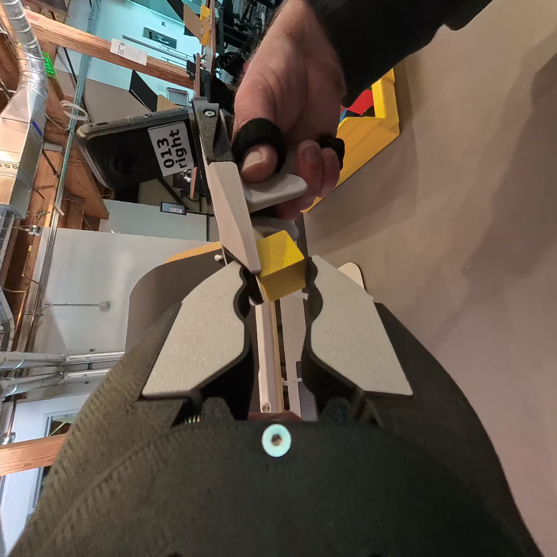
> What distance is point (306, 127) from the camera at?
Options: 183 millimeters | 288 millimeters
183 millimeters
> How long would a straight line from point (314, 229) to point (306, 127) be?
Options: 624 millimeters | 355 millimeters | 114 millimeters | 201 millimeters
355 millimeters
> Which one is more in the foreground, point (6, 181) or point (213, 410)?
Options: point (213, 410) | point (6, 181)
point (213, 410)
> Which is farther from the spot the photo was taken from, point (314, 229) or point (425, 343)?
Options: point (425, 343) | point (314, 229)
point (314, 229)
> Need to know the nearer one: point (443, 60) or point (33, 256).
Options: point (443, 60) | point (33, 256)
point (443, 60)
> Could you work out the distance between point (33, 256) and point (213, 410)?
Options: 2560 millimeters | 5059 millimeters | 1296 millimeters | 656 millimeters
5059 millimeters
